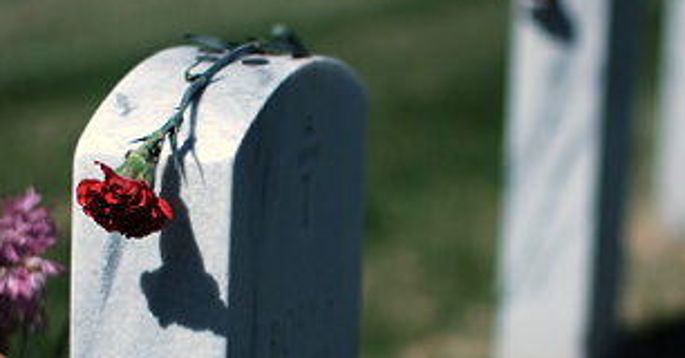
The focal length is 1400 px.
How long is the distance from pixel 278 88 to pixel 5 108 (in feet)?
20.0

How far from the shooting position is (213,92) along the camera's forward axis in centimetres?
273

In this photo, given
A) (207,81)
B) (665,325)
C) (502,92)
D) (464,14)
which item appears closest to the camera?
(207,81)

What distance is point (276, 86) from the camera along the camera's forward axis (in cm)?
278

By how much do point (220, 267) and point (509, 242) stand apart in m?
3.04

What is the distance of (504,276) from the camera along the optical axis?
5577mm

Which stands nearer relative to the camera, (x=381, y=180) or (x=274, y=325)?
(x=274, y=325)

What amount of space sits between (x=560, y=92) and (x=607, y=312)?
3.29ft

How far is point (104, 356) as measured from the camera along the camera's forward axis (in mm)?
2657

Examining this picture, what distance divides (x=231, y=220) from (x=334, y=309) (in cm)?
76

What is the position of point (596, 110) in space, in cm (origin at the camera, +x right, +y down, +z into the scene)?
(97, -26, 535)

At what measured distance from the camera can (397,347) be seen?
21.5 ft

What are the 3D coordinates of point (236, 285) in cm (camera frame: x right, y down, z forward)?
(-20, 20, 263)

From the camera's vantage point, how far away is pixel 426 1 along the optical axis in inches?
537

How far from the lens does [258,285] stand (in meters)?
2.77

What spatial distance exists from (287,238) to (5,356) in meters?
0.62

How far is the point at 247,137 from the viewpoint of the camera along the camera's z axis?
8.62 ft

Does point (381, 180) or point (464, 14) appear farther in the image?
point (464, 14)

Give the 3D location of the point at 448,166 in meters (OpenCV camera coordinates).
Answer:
(0.69, -0.08, 9.11)

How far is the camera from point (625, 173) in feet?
19.1

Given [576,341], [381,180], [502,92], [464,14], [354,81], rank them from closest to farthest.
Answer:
[354,81] < [576,341] < [381,180] < [502,92] < [464,14]

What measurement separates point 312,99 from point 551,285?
8.92 ft

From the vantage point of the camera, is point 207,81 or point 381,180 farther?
point 381,180
